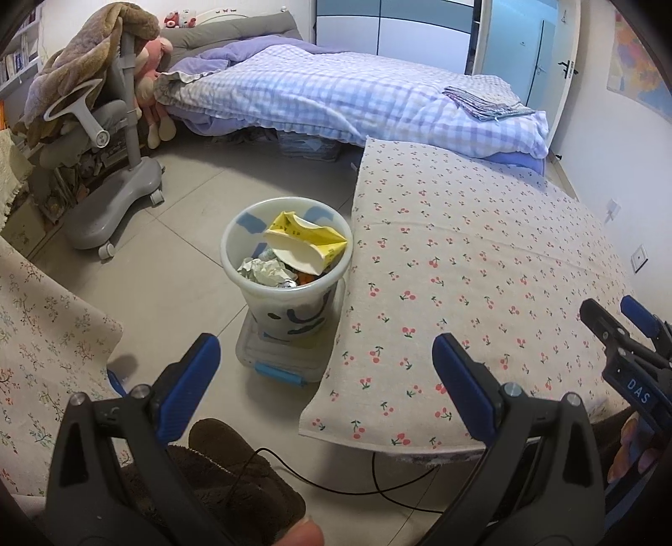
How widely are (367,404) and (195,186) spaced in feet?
3.492

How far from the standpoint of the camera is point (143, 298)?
617 millimetres

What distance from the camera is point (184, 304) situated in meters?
0.617

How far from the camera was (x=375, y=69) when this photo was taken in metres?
0.780

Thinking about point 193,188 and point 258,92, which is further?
point 193,188

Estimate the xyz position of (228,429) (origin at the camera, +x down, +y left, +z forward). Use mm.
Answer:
(322, 190, 401)

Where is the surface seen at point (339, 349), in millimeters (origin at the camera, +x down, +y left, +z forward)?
(86, -13, 253)

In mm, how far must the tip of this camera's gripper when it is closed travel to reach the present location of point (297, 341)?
332

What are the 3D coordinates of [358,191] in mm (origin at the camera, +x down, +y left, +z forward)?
(-124, -55, 427)

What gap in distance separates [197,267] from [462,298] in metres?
0.685

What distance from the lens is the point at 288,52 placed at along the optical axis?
105.8 cm

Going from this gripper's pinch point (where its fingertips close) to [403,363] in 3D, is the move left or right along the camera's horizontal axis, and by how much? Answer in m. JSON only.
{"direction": "right", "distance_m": 0.076}

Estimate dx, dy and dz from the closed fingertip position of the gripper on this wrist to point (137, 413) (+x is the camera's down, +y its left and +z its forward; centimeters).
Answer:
(0.9, 5.5, -7.9)

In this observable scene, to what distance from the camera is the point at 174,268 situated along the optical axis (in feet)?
2.272

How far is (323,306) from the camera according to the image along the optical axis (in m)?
0.385

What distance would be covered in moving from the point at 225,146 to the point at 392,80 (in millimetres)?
952

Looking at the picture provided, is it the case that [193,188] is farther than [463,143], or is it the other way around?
[193,188]

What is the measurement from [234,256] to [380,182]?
279mm

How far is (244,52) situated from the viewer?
103.7 centimetres

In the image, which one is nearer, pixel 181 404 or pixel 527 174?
pixel 181 404

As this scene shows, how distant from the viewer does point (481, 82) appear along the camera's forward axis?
1.144 meters

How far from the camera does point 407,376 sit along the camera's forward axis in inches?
8.69

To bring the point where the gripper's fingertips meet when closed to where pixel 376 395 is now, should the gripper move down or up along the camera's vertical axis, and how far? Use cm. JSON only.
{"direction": "down", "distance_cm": 8.6}

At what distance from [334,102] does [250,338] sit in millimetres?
662

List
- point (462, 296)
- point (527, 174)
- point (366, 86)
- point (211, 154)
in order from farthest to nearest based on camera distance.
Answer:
point (211, 154) → point (366, 86) → point (527, 174) → point (462, 296)

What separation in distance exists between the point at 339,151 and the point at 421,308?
1013 millimetres

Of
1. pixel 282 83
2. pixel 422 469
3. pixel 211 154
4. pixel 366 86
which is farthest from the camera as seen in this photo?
pixel 211 154
